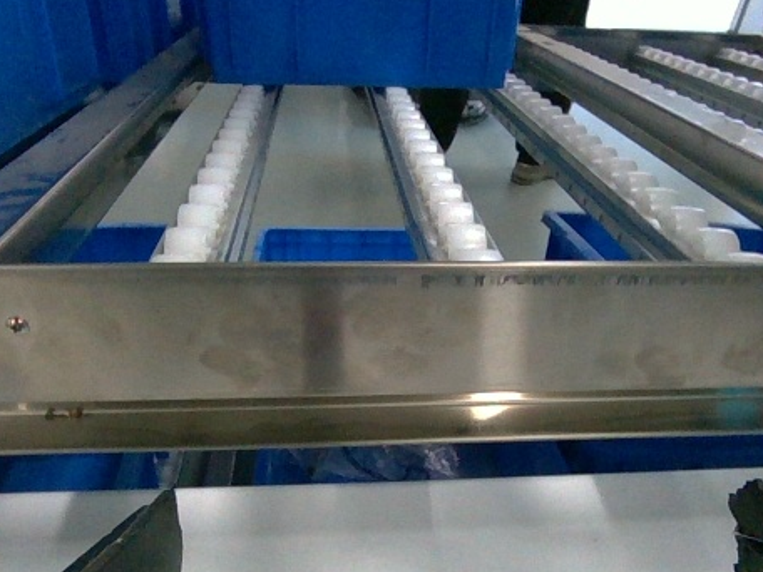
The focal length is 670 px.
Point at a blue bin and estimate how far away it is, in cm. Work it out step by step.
Pixel: (409, 24)
Edges: (201, 24), (516, 24)
Size in pixels = 516 - 201 = 315 px
Actual size ≈ 32.5 cm
Distance from the camera = focal length × actual size / size in pixels = 670 × 32.5 / 315 = 69.1 cm
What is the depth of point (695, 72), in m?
0.972
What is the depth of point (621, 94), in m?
0.679
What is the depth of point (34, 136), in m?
0.483
